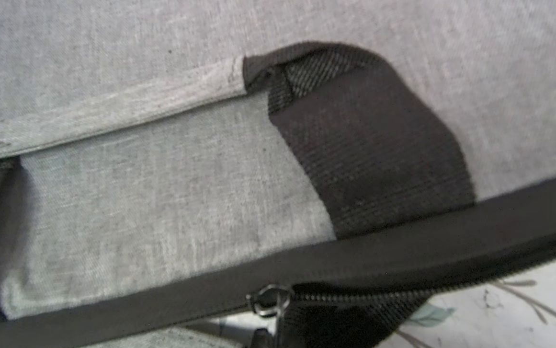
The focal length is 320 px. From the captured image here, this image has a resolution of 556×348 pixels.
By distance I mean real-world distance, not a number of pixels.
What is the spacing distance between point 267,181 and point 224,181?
14 millimetres

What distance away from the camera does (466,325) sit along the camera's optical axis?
0.352 ft

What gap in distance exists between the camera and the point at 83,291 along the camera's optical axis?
0.368 feet

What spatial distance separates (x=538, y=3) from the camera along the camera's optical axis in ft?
0.309

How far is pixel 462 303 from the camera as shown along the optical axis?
11.0 centimetres

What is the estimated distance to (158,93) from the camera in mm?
106

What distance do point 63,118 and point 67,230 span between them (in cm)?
3.6

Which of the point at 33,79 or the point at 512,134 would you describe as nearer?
the point at 512,134

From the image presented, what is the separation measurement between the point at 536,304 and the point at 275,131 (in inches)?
3.95

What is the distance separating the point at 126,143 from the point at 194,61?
35 mm

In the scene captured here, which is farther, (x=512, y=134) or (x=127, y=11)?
(x=127, y=11)

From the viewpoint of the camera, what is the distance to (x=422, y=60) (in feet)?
0.317

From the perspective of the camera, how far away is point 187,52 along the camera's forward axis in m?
0.111

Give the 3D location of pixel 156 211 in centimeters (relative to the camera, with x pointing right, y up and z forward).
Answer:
(-3.9, -1.1, 10.4)

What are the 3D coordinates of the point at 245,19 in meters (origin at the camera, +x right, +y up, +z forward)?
(-0.011, 0.050, 0.110)

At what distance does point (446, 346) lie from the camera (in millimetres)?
106

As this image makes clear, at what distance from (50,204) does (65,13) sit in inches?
2.80

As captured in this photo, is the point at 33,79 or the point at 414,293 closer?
the point at 414,293

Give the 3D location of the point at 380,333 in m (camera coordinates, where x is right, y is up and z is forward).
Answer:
(0.034, -0.049, 0.107)

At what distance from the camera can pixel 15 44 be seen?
0.414 ft

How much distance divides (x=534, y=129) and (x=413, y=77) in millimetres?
40
